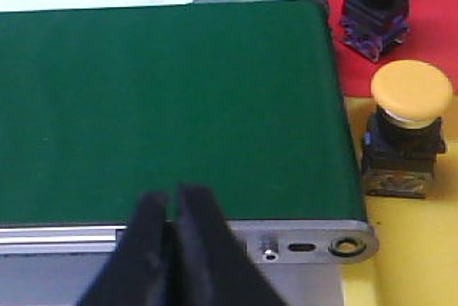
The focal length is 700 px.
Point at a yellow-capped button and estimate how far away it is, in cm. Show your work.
Pixel: (410, 89)
Edge pixels: (386, 64), (439, 117)
Apparent span = √((439 - 386)² + (117 - 64)²) = 75 px
Physical span ≈ 3.6 cm
Distance = focal length · physical span / apparent span = 700 · 3.6 / 75 = 33.6 cm
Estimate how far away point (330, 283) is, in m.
0.355
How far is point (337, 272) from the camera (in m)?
0.358
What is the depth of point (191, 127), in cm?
34.6
